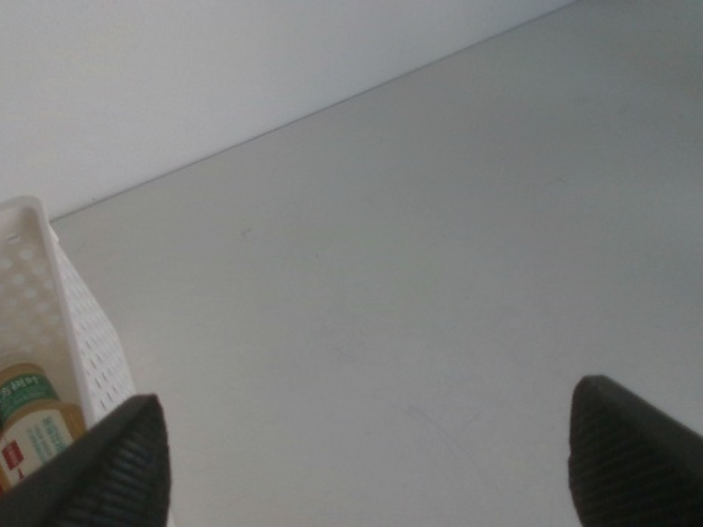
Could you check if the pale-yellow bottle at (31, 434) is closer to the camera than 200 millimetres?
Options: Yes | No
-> No
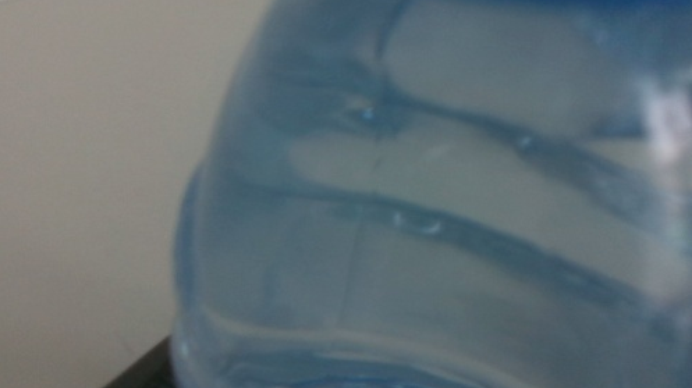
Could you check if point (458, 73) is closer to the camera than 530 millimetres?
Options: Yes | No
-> Yes
